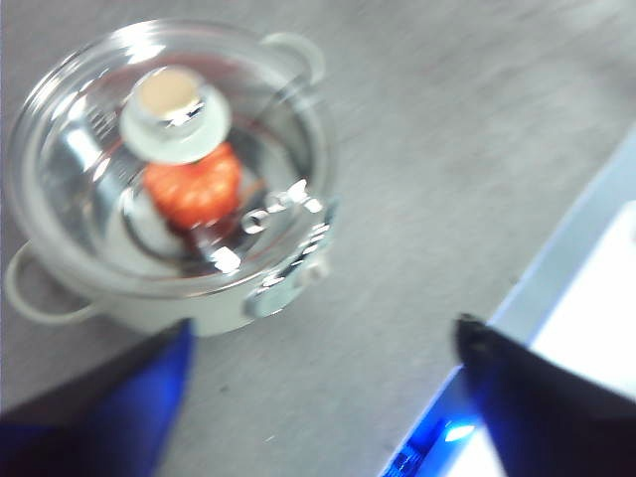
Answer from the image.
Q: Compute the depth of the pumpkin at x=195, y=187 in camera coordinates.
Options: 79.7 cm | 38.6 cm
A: 38.6 cm
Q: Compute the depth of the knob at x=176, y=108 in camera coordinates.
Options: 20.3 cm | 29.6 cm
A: 29.6 cm
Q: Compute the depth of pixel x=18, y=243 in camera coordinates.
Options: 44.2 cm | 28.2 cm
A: 44.2 cm
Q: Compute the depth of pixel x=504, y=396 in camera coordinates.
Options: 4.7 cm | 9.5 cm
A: 9.5 cm
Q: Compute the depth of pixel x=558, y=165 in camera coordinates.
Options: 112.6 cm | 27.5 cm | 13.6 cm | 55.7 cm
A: 55.7 cm
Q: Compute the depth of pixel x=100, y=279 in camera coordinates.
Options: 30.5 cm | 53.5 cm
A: 30.5 cm
